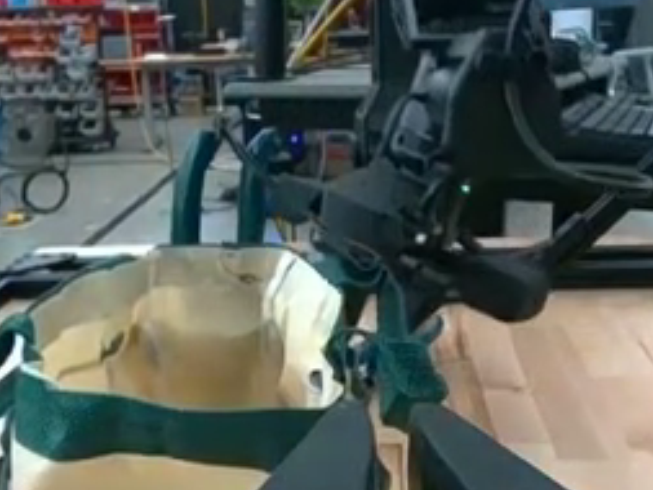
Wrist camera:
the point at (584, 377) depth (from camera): 50.9 cm
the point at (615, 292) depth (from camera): 64.7 cm
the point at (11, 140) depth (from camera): 432.9 cm
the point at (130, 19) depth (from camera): 434.2 cm
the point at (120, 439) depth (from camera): 20.5 cm
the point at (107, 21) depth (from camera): 435.5 cm
